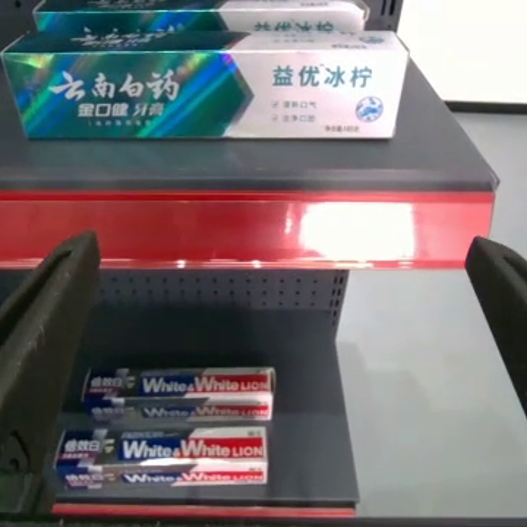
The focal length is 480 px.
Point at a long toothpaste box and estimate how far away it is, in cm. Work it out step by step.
Position in the image: (204, 82)
Endpoints: (10, 84), (401, 84)
Apparent span = 401 - 10 = 391 px
Actual span ~ 21.2 cm
Depth = focal length * actual span / apparent span = 480 * 21.2 / 391 = 26.0 cm
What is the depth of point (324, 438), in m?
0.604
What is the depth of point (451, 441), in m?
1.342
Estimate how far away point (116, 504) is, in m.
0.547
